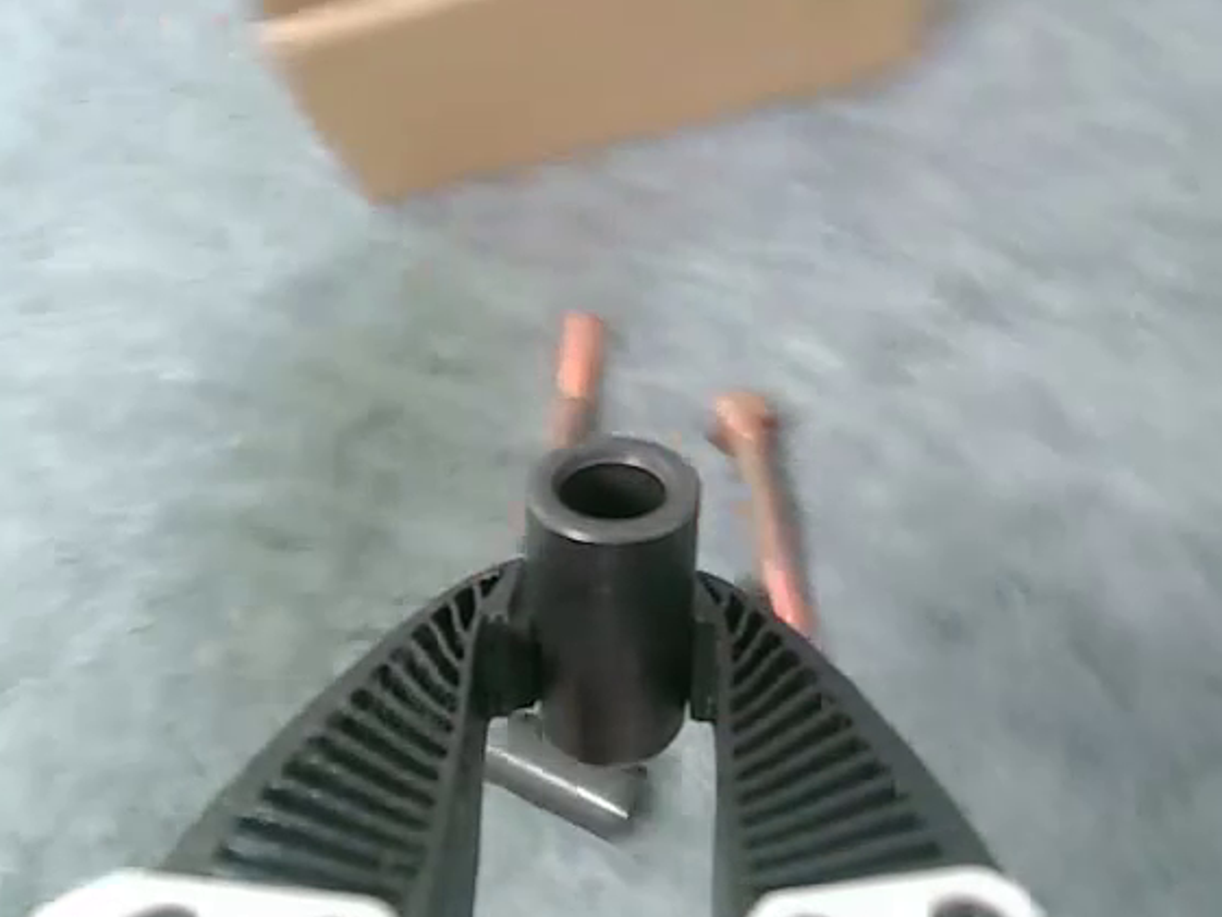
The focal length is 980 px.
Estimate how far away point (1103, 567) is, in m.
0.234
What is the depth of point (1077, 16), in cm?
31.2
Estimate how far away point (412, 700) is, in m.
0.102
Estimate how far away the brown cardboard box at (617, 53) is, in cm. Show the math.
Physical span ~ 18.4 cm
Opposite edges: (273, 53), (905, 53)
Span in the image = 905 - 273 = 632 px
Distance from the camera = focal length * physical span / span in the image = 980 * 18.4 / 632 = 28.5 cm
